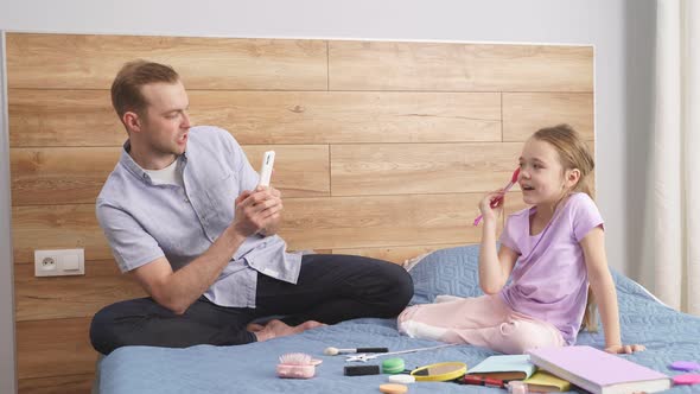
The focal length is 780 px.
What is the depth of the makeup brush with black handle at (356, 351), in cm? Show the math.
Endpoints: (324, 351), (389, 351)
Actual size ~ 14.1 cm
Size in the image = 389 - 324 = 65 px
Depth = focal length * actual size / size in the image = 780 * 14.1 / 65 = 169.2 cm
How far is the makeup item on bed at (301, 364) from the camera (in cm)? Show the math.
Endpoints: (278, 361), (321, 362)
Actual size ~ 8.2 cm
Size in the image = sqrt((321 - 278)**2 + (362 - 361)**2) = 43 px
Depth = focal length * actual size / size in the image = 780 * 8.2 / 43 = 148.7 cm
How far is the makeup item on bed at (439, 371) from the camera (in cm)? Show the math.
Endpoints: (410, 374), (467, 369)
Actual size ~ 10.9 cm
Size in the image = sqrt((467 - 410)**2 + (374 - 369)**2) = 57 px
Depth = focal length * actual size / size in the image = 780 * 10.9 / 57 = 149.2 cm
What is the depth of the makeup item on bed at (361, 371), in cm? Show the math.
Endpoints: (343, 371), (380, 369)
Actual size ~ 7.2 cm
Size in the image = sqrt((380 - 343)**2 + (371 - 369)**2) = 37 px
Depth = focal length * actual size / size in the image = 780 * 7.2 / 37 = 151.8 cm
